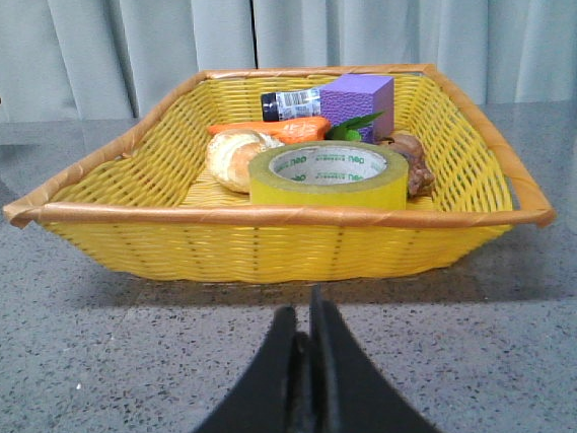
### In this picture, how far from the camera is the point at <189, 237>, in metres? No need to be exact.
The point at <189, 237> sits about 0.29 m away.

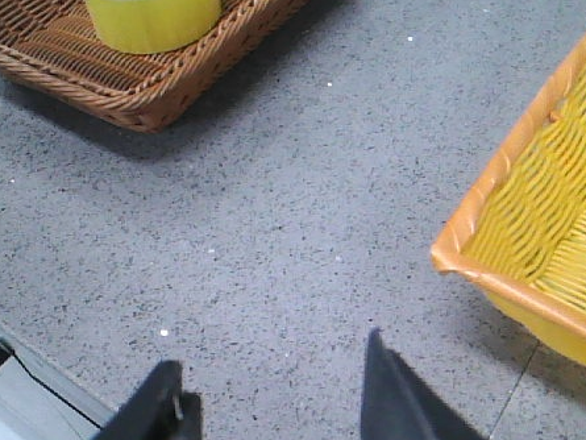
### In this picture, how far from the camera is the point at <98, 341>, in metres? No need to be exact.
The point at <98, 341> sits about 0.37 m away.

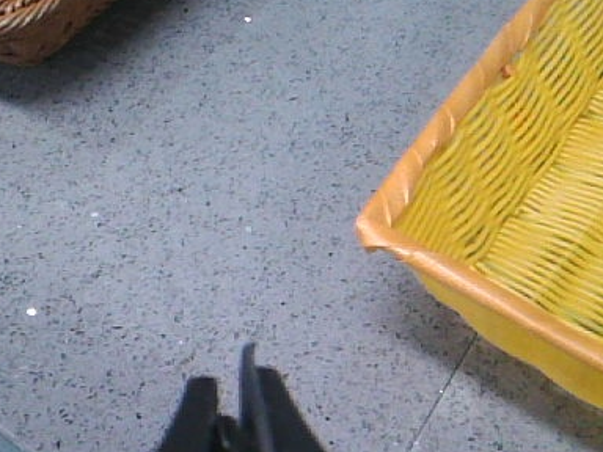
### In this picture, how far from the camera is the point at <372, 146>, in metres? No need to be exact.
The point at <372, 146> sits about 0.43 m away.

